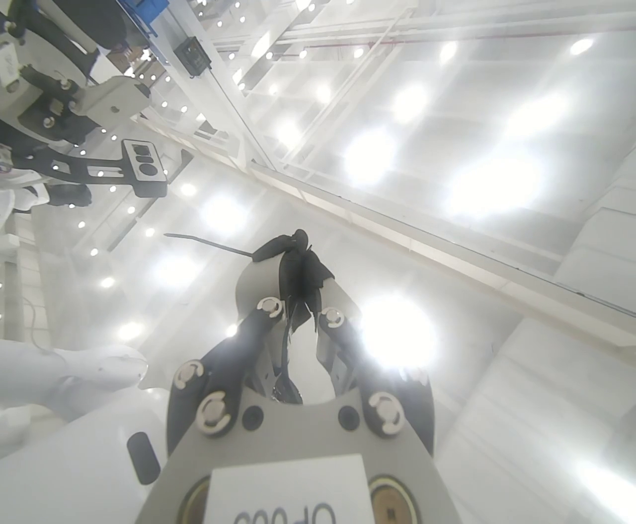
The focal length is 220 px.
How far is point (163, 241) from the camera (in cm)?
499.0
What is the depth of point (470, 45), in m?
3.38
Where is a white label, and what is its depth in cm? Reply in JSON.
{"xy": [288, 486], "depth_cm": 5.1}
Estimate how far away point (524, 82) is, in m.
2.85
